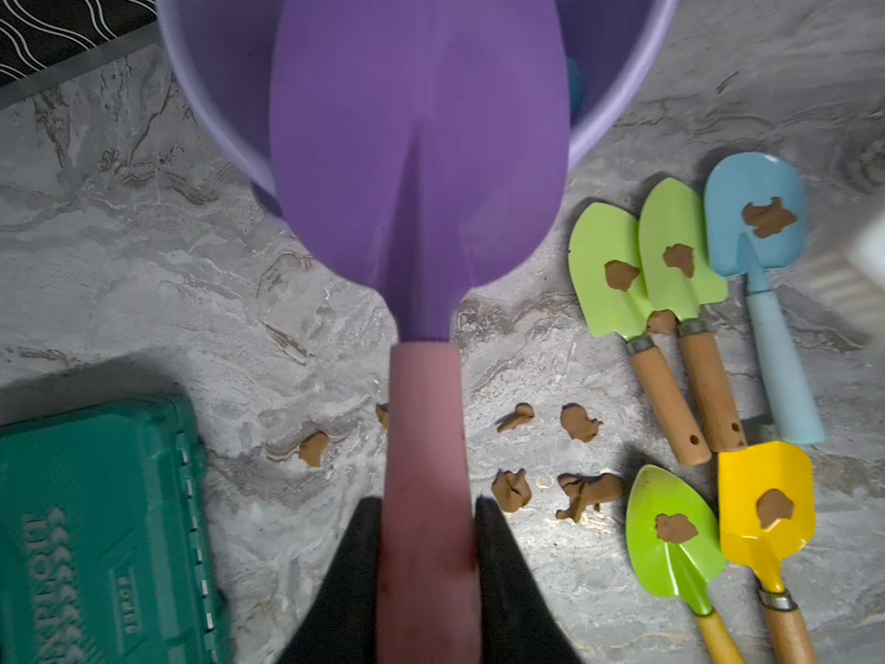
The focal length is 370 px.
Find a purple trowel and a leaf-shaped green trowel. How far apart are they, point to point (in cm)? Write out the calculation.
Purple trowel: pixel (419, 118), depth: about 9.0 cm
Leaf-shaped green trowel: pixel (672, 528), depth: about 29.1 cm
Gap in the image plane: about 27.6 cm
Depth gap = 29.1 - 9.0 = 20.1 cm
Straight-line distance = sqrt(gap in the image plane^2 + depth gap^2) = sqrt(27.6^2 + 20.1^2) = 34.1 cm
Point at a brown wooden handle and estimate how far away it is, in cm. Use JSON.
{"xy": [709, 379], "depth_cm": 27.4}
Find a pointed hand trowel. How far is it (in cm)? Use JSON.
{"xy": [605, 260], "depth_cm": 30.2}
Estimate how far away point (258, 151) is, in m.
0.148
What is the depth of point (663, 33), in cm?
13.5
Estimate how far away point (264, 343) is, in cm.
32.9
